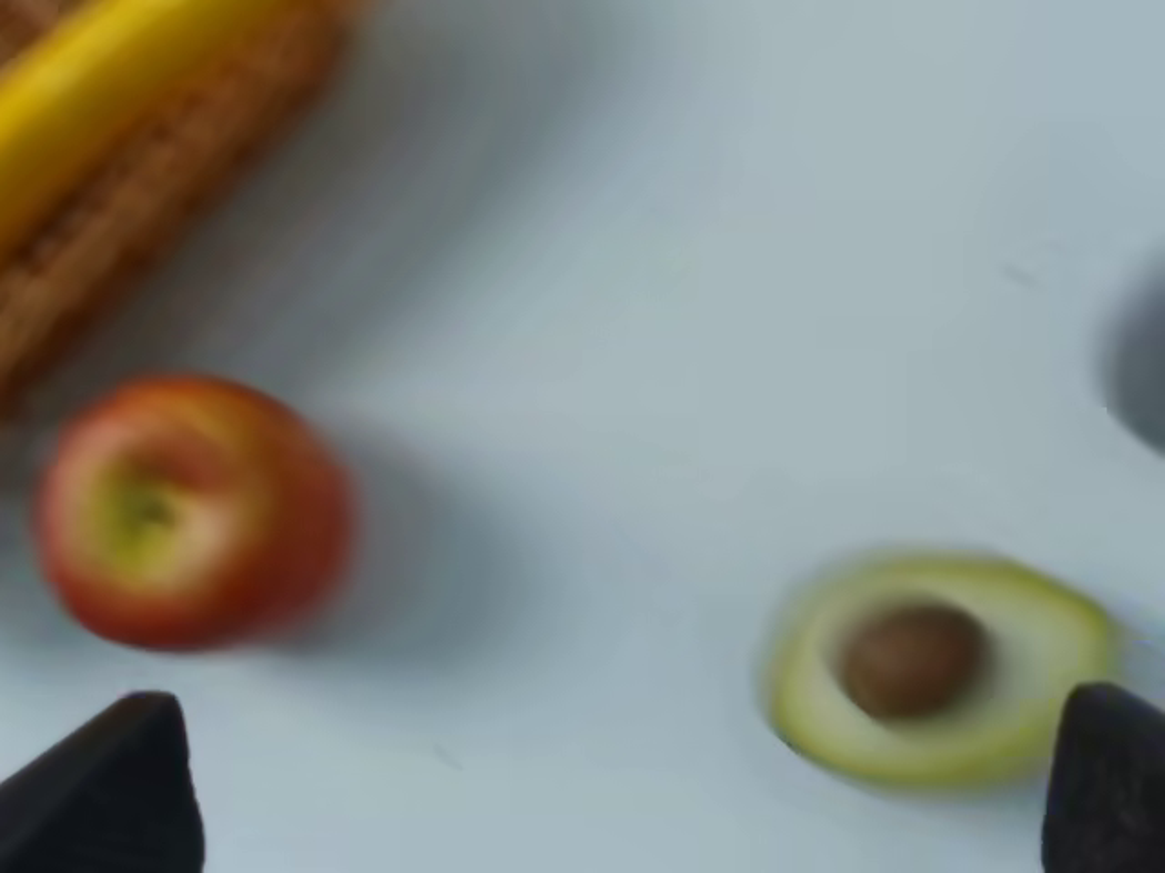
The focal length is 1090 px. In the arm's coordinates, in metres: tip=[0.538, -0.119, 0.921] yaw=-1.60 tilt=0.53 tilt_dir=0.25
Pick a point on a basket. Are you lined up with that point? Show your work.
Basket: at (79, 264)
Spot straight below the gripper: (705, 627)
Offset right in the picture ≈ -0.184 m
Offset up in the picture ≈ 0.110 m
Picture right, in the arm's axes = (cos(yaw), sin(yaw)) = (cos(-1.60), sin(-1.60)) = (-0.029, -1.000)
Picture up, in the arm's axes = (-sin(yaw), cos(yaw)) = (1.000, -0.029)
Move = offset right * picture right + offset up * picture up = -0.184 * (-0.029, -1.000) + 0.110 * (1.000, -0.029) = (0.115, 0.181) m
Target = tip + move = (0.538, -0.119) + (0.115, 0.181) = (0.653, 0.062) m
Distance to move = sqrt(0.115^2 + 0.181^2) = 0.214 m
Lined up (within 0.02 m)? 0.214 >= 0.02, so no
